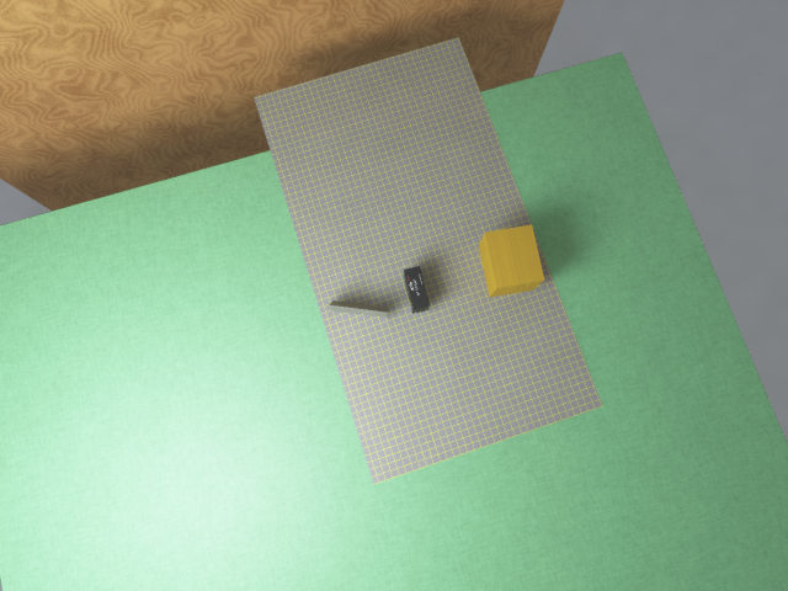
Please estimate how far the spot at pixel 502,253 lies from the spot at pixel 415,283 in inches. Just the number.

5.4

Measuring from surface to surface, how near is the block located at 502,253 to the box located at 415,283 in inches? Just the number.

3.9

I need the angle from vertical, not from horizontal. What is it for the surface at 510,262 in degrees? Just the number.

90

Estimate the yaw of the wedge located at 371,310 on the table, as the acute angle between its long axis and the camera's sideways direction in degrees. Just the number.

7

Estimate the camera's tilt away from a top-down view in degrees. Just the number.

12

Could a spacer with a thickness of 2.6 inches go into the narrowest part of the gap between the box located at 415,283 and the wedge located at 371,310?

No.

